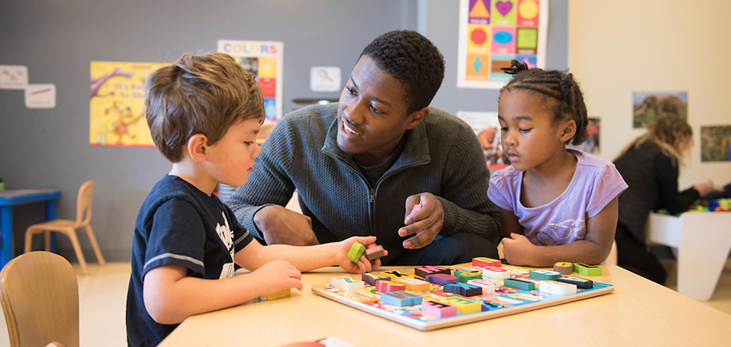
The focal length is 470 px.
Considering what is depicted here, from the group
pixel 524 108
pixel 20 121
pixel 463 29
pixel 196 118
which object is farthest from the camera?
pixel 20 121

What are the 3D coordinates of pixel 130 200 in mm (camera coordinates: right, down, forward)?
(-1906, 217, 3848)

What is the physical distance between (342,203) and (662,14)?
3254mm

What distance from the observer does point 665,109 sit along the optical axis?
340 cm

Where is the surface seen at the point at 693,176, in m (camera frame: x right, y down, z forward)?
(2.39, 0.02, 3.46)

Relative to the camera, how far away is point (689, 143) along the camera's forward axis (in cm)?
300

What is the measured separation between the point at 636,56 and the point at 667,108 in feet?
1.44

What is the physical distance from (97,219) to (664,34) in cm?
455

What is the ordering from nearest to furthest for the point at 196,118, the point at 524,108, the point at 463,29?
1. the point at 196,118
2. the point at 524,108
3. the point at 463,29

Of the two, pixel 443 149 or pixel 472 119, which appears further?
pixel 472 119

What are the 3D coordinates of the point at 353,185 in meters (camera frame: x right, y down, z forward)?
(-0.03, 0.03, 1.29)

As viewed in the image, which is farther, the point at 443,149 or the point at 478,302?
the point at 443,149

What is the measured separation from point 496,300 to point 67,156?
409cm

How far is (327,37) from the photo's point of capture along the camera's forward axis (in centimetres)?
387

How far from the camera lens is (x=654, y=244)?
11.9 ft

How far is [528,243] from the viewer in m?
1.01

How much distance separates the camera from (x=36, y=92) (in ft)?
12.4

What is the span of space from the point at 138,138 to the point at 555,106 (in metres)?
3.53

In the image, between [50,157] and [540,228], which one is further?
[50,157]

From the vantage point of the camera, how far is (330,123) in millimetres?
1364

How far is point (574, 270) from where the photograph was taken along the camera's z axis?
95cm

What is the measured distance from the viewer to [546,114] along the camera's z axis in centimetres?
117

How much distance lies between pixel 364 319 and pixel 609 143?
3.32 meters
